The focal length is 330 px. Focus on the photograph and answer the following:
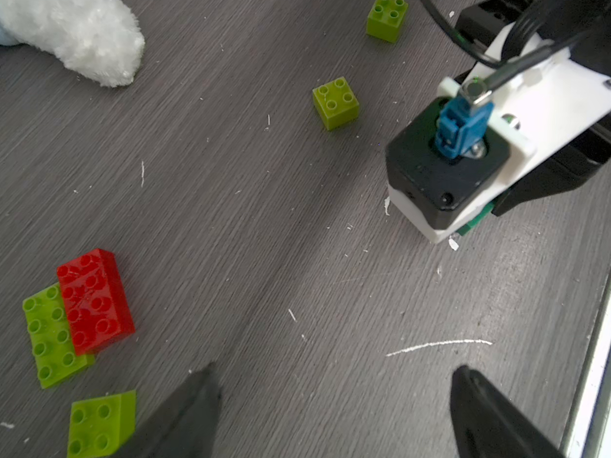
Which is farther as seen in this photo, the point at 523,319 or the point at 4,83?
the point at 4,83

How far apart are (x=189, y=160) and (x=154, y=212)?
51 millimetres

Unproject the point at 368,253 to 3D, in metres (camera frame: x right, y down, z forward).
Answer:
(0.052, 0.017, 0.262)

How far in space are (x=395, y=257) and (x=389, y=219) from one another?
3.0cm

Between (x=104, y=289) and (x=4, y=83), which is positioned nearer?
(x=104, y=289)

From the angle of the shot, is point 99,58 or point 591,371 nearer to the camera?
point 591,371

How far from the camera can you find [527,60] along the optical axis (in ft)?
0.357

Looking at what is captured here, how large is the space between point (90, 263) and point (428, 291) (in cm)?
25.2

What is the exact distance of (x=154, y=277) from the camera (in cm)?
27.1

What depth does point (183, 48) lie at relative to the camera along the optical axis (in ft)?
1.076

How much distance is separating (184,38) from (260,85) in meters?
0.098

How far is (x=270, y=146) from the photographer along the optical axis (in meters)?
0.292

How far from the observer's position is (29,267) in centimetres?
28.0

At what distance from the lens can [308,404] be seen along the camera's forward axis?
23.9 cm

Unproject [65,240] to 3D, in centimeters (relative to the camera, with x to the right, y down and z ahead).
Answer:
(-19.3, 0.8, 28.4)

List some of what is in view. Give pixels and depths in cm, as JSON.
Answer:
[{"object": "lime brick", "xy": [50, 345], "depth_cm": 25.2}]

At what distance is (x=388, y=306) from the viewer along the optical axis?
0.251 metres

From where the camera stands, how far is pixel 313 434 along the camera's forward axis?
0.234m
